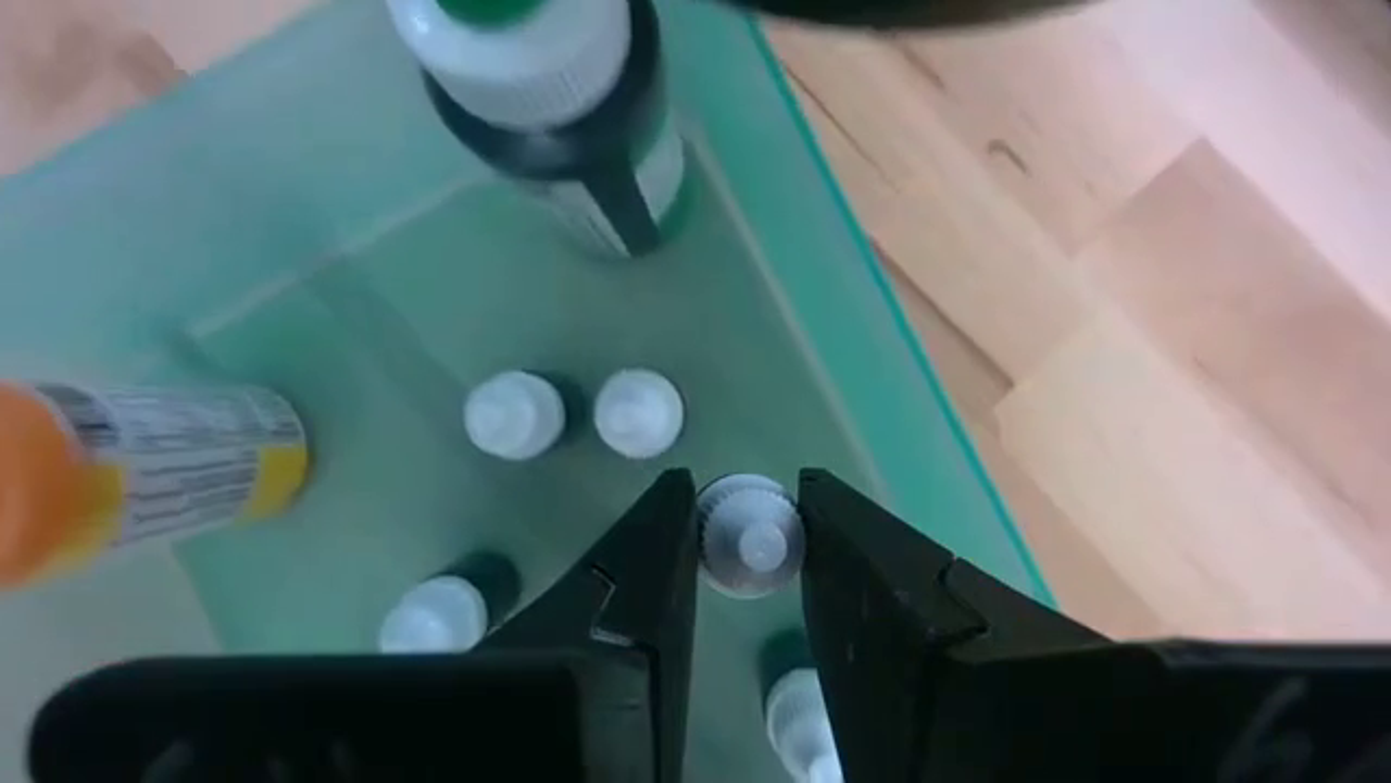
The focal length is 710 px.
For a viewer looking at a mirror reflection of this photo, which item sits on the left-hand side, the white cap at (640, 409) or the bottle at (133, 464)?
the white cap
If a detector's box for the bottle at (133, 464) landed squarely on the white cap at (640, 409), is the box displaced to the right or left of where it belongs?
right
If the arm reached for the image centre instead of the green tray at (272, 240), which way would it need to shift to reach the green tray at (272, 240), left or right?
left
